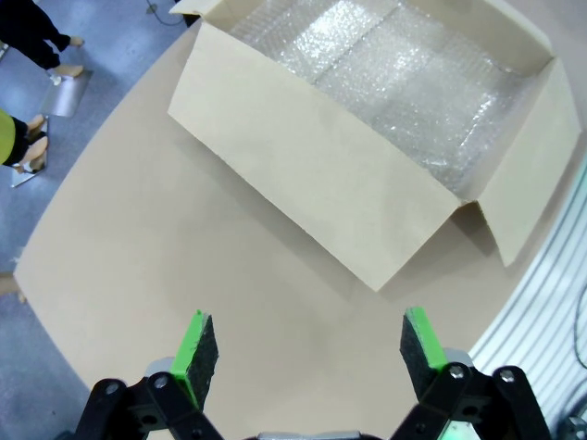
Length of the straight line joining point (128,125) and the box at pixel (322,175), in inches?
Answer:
Straight line: 12.4in.
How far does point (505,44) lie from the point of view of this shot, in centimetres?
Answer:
Roughly 34.3cm.
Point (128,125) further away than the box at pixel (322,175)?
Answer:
yep
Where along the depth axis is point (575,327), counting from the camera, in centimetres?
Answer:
That's 33.1cm.
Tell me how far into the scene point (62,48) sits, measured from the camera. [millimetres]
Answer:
1503mm from the camera.
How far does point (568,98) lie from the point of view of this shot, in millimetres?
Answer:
300mm or so.
